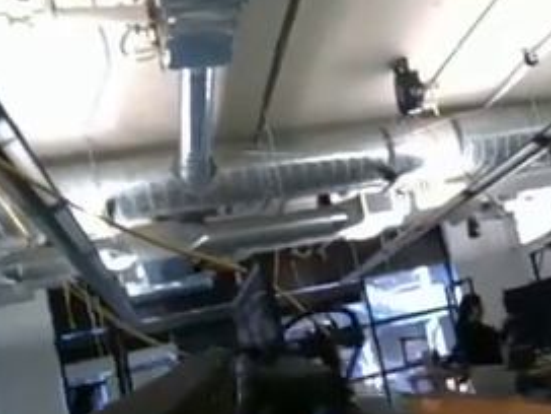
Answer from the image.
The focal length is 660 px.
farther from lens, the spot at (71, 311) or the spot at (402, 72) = the spot at (71, 311)
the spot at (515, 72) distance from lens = 4.4 metres
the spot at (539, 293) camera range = 4.8 metres
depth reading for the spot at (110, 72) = 3.6 metres
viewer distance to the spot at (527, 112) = 4.8 metres
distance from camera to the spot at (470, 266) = 5.0 metres
